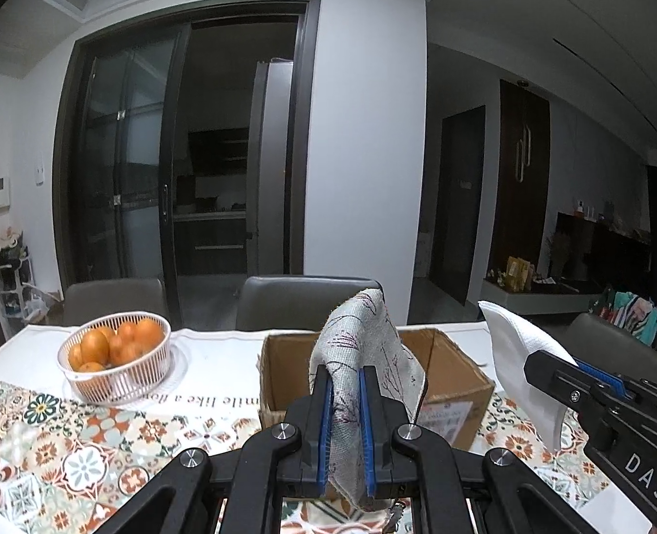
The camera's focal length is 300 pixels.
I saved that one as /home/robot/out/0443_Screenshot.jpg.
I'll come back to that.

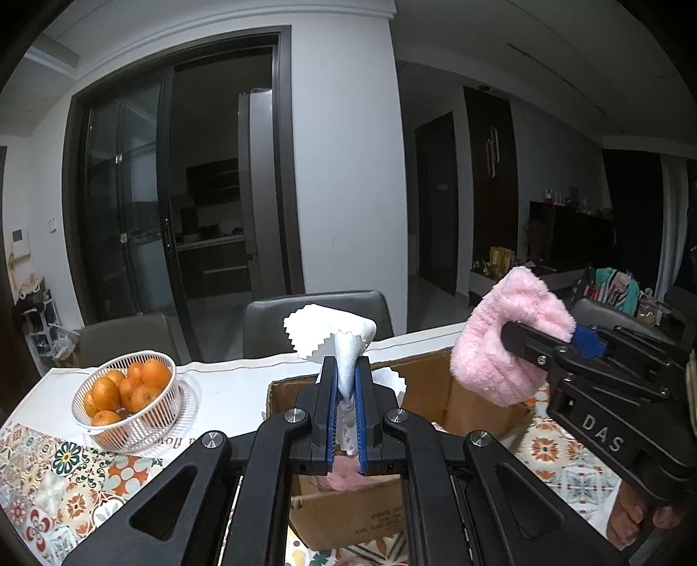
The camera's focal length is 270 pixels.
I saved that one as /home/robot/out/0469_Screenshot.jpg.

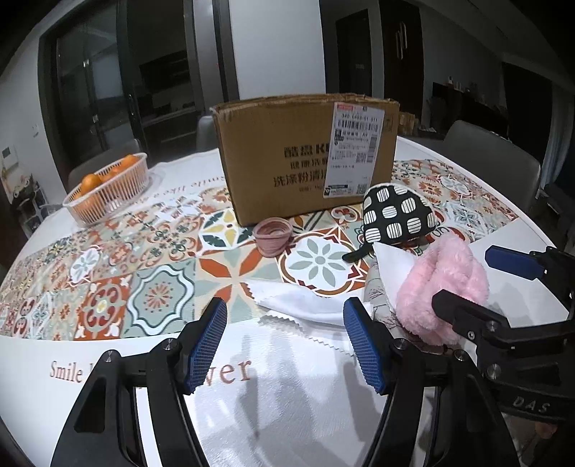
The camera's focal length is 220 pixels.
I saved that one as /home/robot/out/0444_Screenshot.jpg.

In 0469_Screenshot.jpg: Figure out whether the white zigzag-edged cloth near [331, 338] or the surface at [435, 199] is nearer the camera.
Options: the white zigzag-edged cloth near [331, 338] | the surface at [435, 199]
the white zigzag-edged cloth near [331, 338]
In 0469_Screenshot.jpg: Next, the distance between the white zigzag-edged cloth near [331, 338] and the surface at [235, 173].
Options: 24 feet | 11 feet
11 feet
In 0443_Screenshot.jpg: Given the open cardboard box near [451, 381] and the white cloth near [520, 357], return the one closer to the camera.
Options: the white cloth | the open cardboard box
the white cloth
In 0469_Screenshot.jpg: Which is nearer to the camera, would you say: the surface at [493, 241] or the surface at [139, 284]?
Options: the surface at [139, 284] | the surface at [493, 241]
the surface at [139, 284]
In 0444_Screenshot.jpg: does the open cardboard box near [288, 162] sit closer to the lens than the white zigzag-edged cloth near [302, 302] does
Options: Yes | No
No
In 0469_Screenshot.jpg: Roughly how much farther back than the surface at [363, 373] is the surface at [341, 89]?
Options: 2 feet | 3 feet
3 feet
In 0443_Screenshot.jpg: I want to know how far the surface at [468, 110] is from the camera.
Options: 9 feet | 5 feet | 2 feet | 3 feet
9 feet
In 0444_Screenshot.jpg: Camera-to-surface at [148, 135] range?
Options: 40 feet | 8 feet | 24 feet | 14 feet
8 feet
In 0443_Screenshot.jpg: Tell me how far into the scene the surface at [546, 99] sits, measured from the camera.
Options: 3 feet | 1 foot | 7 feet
7 feet
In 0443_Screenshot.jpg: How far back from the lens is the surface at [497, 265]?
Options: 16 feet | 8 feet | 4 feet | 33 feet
8 feet
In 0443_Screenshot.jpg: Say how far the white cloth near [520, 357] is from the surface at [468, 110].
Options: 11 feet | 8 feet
11 feet
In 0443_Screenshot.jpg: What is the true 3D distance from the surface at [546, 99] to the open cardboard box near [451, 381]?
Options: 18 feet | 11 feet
11 feet
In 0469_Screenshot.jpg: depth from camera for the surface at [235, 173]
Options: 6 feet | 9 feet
9 feet
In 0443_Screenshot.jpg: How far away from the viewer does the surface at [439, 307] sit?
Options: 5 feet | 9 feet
9 feet
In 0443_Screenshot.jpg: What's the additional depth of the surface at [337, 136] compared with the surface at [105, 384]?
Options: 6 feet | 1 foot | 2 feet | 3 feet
3 feet
